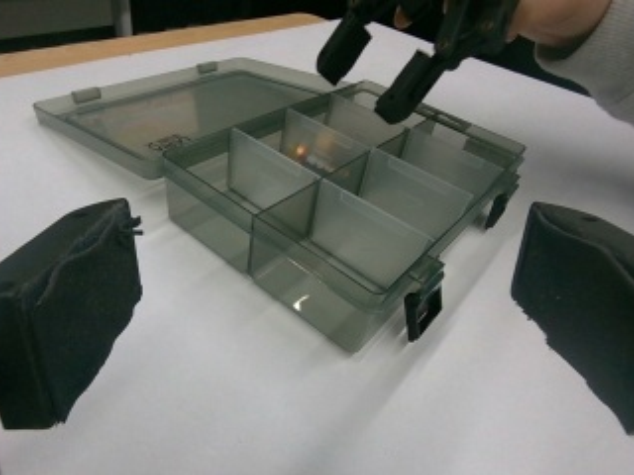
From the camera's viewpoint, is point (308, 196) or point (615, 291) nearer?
point (615, 291)

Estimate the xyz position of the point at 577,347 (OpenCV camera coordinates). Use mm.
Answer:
(48, 20, 81)

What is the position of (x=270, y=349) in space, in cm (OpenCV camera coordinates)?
(-2.0, 4.8, 18.5)

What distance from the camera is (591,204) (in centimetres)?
34.4

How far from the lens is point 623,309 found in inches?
2.80

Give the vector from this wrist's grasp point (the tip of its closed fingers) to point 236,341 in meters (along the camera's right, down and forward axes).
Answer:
(-0.039, 0.043, 0.073)

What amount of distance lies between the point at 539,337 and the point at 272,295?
137 millimetres

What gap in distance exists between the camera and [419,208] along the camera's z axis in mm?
247

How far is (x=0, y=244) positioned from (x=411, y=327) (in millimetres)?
197

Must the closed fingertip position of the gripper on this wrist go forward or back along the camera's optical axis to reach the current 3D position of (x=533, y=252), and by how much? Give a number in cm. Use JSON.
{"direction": "back", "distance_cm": 2.2}

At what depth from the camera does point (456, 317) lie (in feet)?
0.725

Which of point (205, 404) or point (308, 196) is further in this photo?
point (308, 196)

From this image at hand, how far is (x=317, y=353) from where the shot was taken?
18.8cm

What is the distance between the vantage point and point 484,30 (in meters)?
0.218

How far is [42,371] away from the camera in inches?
2.40

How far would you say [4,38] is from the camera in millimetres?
1407

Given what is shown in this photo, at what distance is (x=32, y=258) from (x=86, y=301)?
0.011m

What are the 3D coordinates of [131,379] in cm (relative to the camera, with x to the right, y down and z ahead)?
(-7.1, 5.5, 16.2)

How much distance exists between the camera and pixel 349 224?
21.9 centimetres

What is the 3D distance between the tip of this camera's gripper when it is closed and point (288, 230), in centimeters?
10.7

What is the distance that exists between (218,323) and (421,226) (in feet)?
0.419

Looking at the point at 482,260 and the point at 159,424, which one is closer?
the point at 159,424

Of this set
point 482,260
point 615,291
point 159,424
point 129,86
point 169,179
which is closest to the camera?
point 615,291

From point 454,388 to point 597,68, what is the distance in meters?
0.241

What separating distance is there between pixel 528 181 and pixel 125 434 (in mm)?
336

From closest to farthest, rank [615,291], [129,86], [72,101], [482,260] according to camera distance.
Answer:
1. [615,291]
2. [482,260]
3. [72,101]
4. [129,86]

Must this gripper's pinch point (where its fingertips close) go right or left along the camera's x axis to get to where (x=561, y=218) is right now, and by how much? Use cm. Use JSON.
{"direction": "right", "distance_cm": 4.3}
